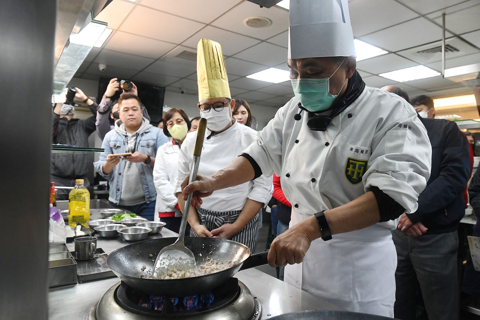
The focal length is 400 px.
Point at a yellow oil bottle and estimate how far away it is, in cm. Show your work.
Pixel: (78, 204)
Endpoints: (75, 225), (79, 179)
Size in pixels = √((79 − 75)² + (225 − 179)²) = 46 px
Actual size ≈ 21.7 cm
Distance = focal length × actual size ÷ size in pixels = 400 × 21.7 ÷ 46 = 188.7 cm
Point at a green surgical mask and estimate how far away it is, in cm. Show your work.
Pixel: (315, 92)
Endpoints: (295, 95), (343, 88)
Size in pixels = √((343 − 295)² + (95 − 88)²) = 49 px
Actual size ≈ 14.5 cm
Distance = focal length × actual size ÷ size in pixels = 400 × 14.5 ÷ 49 = 118.4 cm
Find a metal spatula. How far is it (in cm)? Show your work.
Pixel: (179, 247)
Endpoints: (166, 273), (205, 119)
Size in pixels = √((205 − 166)² + (273 − 119)²) = 159 px
Actual size ≈ 45.6 cm
Distance = focal length × actual size ÷ size in pixels = 400 × 45.6 ÷ 159 = 114.7 cm
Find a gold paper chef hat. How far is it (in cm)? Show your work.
Pixel: (211, 71)
Endpoints: (207, 39), (215, 97)
Size in pixels = √((215 − 207)² + (97 − 39)²) = 59 px
Actual size ≈ 28.4 cm
Distance = focal length × actual size ÷ size in pixels = 400 × 28.4 ÷ 59 = 192.5 cm
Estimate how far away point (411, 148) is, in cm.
107.4
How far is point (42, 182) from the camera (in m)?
0.496
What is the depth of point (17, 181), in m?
0.488
